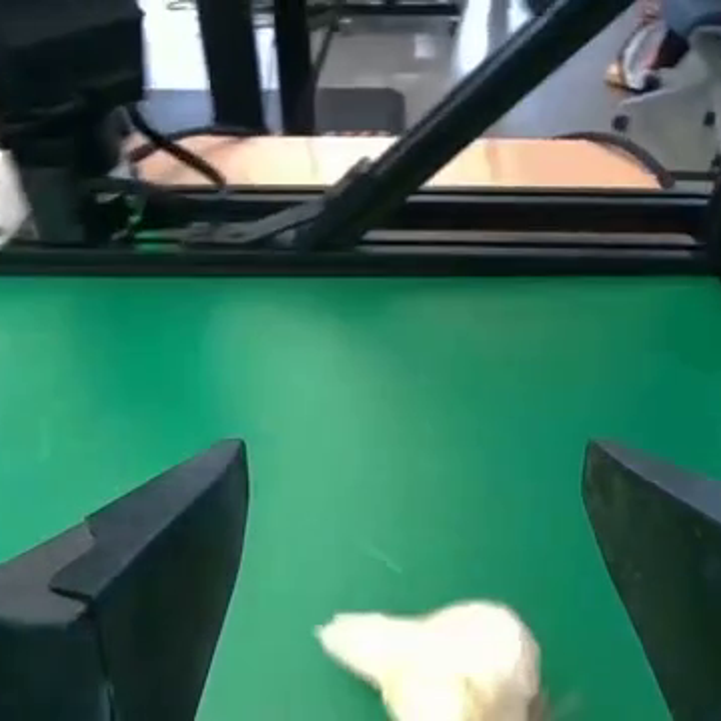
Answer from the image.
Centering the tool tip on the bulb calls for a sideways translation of 11 millimeters to the right.
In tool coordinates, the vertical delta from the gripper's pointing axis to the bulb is 79 millimeters down.
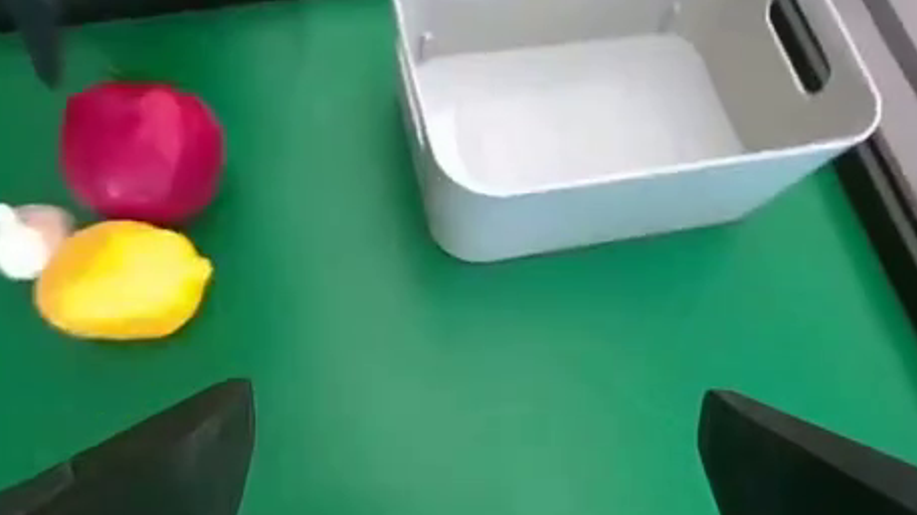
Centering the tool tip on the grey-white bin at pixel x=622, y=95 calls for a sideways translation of 102 millimeters to the right.
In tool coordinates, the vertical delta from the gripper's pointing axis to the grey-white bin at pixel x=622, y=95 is 33 millimeters up.
